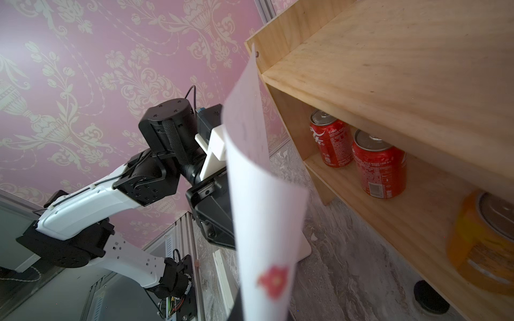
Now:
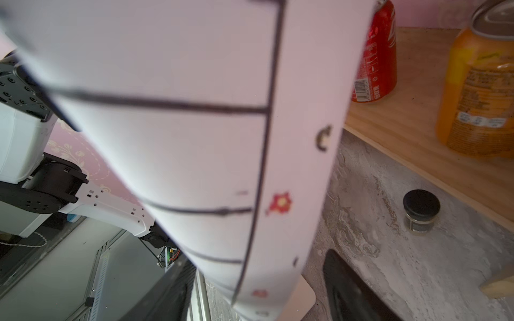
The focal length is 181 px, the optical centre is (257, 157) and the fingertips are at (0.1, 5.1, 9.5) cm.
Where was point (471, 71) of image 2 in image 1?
[479, 244]
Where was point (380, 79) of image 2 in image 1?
[392, 186]
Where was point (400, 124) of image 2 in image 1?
[412, 230]
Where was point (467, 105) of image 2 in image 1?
[476, 260]
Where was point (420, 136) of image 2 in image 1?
[431, 249]
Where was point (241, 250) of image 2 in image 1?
out of view
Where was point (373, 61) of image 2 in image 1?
[387, 176]
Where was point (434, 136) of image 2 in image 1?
[445, 253]
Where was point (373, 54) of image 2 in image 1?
[388, 172]
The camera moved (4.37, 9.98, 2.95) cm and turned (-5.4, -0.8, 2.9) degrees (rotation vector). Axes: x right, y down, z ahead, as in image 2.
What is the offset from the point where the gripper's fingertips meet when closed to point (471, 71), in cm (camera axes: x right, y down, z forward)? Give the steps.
Match in image 1: (479, 244)
Lens distortion: small, but non-square pixels can throw off triangulation
Estimated depth: about 12.6 cm
Right of the camera: about 15.0 cm
Down from the camera: about -5.7 cm
From the fingertips = (right, down, depth) - fingertips = (15.0, -5.7, 12.6) - (0.1, 5.1, 9.5) = (14.9, -10.8, 3.1) cm
Between the fingers? no
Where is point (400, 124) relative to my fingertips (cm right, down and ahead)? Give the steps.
Match in image 1: (412, 230)
Lens distortion: small, but non-square pixels can throw off triangulation
Estimated depth: about 22.9 cm
Right of the camera: about 18.2 cm
Down from the camera: about -3.9 cm
From the fingertips = (right, down, depth) - fingertips = (18.2, -3.9, 22.9) - (0.1, 5.1, 9.5) = (18.1, -9.0, 13.4) cm
Between the fingers? no
